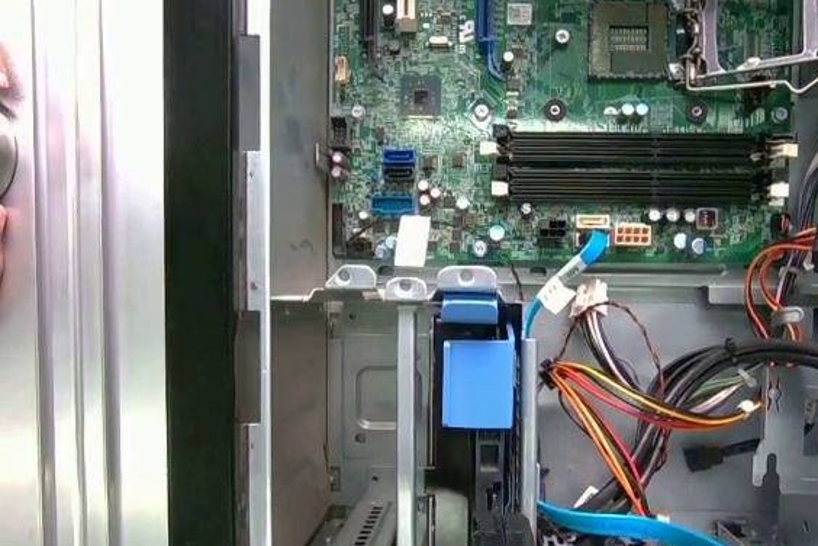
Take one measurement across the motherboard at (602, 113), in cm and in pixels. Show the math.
Actual span: about 24.7 cm
Edge pixels: (331, 113), (789, 113)
Span in the image = 789 - 331 = 458 px
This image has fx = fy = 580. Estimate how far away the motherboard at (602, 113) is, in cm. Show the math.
Depth = focal length * actual span / span in the image = 580 * 24.7 / 458 = 31.3 cm
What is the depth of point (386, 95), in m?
0.311
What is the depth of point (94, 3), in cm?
32.9
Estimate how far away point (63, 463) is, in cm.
34.1
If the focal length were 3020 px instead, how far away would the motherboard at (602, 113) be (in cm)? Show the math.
Depth = focal length * actual span / span in the image = 3020 * 24.7 / 458 = 162.9 cm
